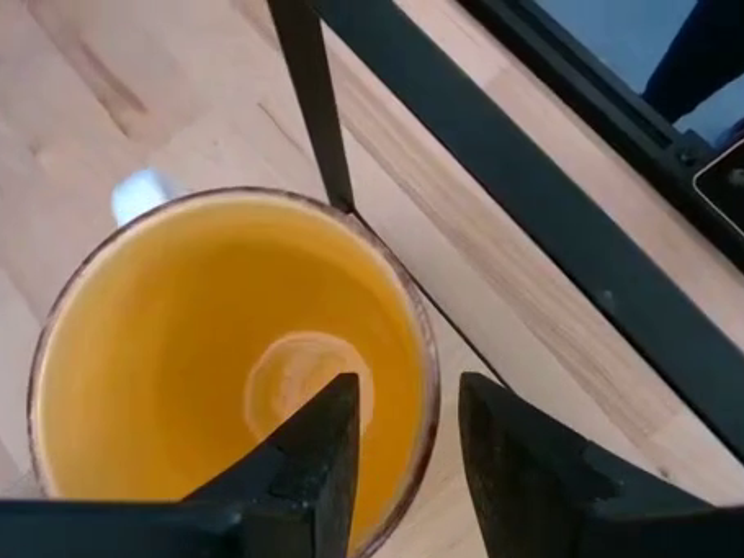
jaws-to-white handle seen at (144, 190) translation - 4.9 inches left, 0.6 inches up, 7.5 inches forward.
